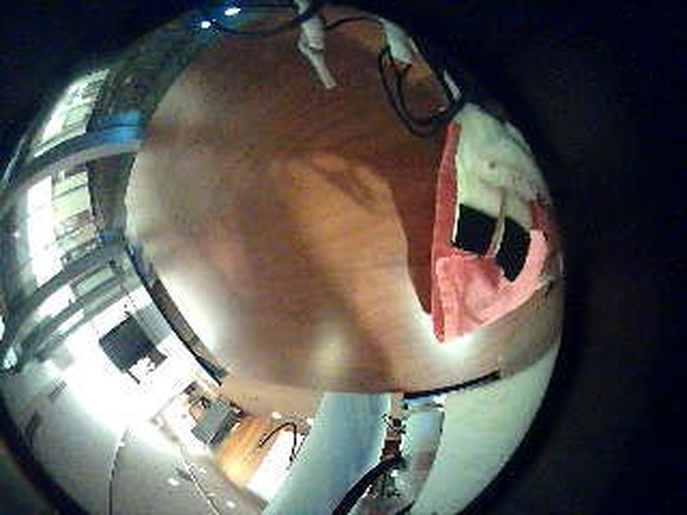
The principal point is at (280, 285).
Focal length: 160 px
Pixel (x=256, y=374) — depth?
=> It's about 14.2in away.
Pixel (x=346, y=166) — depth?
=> It's about 4.0in away.
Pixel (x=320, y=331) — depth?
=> It's about 7.8in away.
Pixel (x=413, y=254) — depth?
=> It's about 4.3in away.
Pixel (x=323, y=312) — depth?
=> It's about 7.1in away.
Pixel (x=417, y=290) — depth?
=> It's about 4.7in away.
